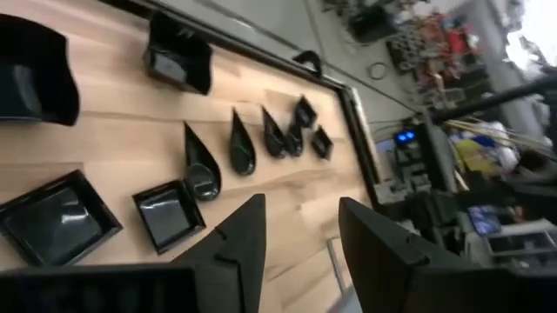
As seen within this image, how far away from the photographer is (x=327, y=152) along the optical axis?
1.606 feet

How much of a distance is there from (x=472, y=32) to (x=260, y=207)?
453.5cm

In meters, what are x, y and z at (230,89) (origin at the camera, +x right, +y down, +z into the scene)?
(-0.067, -0.092, 0.372)

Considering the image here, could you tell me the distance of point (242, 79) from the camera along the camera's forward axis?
0.393 m

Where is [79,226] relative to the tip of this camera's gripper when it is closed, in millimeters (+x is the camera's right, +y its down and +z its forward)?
(-159, 31, 97)

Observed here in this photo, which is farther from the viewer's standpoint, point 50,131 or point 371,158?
point 371,158

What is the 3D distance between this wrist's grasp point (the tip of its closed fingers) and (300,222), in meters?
0.294

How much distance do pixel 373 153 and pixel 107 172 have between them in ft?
1.727

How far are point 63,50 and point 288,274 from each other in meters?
0.321

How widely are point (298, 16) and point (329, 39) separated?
41.1 centimetres

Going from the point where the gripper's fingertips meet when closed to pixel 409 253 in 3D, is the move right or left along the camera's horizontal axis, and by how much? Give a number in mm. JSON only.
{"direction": "right", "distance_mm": 19}

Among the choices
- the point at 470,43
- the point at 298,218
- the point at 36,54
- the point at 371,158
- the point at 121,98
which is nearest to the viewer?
the point at 36,54

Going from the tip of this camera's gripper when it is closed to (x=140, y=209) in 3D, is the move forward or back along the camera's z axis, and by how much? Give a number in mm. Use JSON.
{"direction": "forward", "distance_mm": 136}

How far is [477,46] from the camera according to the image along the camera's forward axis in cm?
355.0

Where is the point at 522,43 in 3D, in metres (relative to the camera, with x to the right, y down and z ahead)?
(2.945, -1.417, 3.402)

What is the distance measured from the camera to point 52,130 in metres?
0.221

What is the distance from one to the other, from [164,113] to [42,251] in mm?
158

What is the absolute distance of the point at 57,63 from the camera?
0.220 metres

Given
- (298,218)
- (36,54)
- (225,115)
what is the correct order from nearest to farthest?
(36,54)
(225,115)
(298,218)

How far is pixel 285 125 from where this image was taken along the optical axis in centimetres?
43.2

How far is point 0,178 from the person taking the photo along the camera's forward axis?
0.631 ft

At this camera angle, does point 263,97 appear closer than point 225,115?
No

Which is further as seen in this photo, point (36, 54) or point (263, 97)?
point (263, 97)

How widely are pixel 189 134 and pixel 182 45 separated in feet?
0.362

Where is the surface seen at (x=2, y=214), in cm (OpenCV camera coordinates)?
(-18.1, 3.6, 18.1)

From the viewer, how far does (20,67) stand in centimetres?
20.7

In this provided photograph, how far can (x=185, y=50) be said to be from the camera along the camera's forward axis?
0.330m
